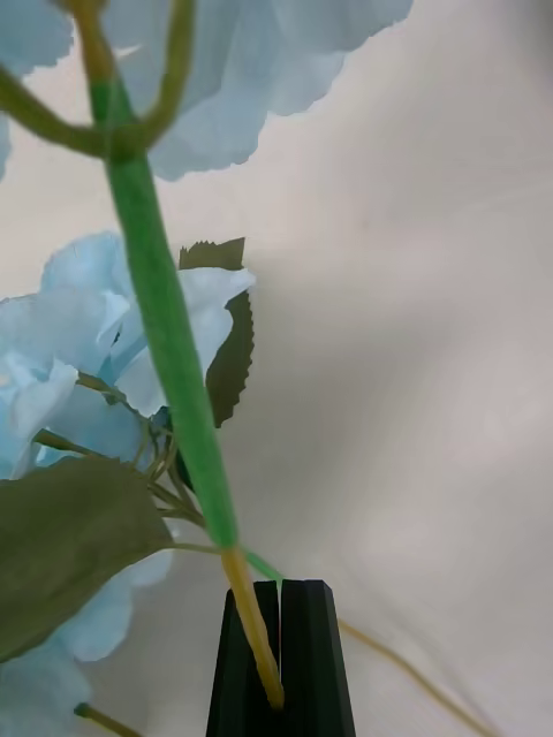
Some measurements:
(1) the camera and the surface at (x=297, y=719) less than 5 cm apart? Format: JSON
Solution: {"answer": false}
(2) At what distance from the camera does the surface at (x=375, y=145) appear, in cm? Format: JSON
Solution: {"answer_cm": 19.2}
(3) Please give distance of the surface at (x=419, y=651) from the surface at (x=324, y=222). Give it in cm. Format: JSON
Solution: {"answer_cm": 20.3}
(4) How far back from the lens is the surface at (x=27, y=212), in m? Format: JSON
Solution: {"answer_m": 0.221}
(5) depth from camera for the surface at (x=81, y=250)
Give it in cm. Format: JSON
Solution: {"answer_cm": 13.8}
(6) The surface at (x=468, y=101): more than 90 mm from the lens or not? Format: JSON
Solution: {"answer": true}
